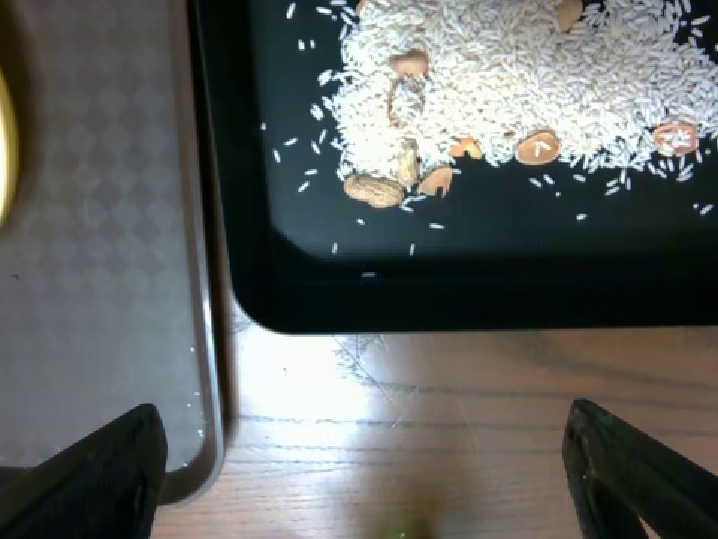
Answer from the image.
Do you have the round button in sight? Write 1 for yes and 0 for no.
0
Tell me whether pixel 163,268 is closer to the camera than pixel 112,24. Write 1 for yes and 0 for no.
0
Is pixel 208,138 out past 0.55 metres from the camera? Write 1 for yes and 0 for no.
0
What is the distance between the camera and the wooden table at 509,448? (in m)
roughly 0.273 metres
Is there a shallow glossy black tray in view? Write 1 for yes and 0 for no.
1
